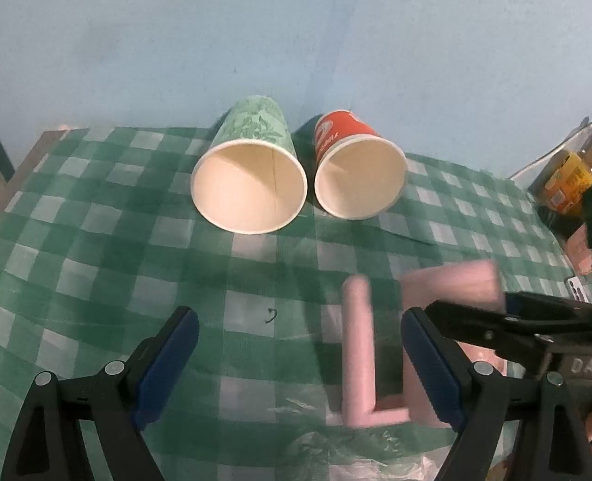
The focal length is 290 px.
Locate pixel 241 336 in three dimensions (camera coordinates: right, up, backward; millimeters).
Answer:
(-36, -64, -180)

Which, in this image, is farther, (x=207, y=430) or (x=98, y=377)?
(x=207, y=430)

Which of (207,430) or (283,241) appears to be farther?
(283,241)

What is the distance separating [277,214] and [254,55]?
175mm

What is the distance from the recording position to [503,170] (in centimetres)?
41.9

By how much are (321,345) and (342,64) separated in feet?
0.919

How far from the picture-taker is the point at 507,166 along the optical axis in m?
0.409

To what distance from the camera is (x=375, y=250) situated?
0.256 metres

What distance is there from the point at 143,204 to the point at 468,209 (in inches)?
15.47

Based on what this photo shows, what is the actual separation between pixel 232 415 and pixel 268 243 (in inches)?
5.34

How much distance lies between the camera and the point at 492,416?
0.048 metres

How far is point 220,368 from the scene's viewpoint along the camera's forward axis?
16.4 cm

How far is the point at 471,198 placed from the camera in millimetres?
361

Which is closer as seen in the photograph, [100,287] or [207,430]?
[207,430]

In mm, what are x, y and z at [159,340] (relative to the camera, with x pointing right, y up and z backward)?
(-46, -34, -84)

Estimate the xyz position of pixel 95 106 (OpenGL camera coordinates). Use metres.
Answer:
(-0.247, 0.162, -0.256)

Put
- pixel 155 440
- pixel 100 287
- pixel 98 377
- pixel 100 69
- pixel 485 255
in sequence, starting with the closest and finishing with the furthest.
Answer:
pixel 98 377, pixel 155 440, pixel 100 287, pixel 100 69, pixel 485 255

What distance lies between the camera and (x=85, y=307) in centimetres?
15.9

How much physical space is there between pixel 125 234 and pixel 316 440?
0.682ft

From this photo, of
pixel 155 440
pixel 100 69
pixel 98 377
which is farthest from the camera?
pixel 100 69

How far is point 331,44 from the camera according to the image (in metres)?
0.246

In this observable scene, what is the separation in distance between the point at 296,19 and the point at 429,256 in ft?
0.911

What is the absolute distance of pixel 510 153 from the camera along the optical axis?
384mm
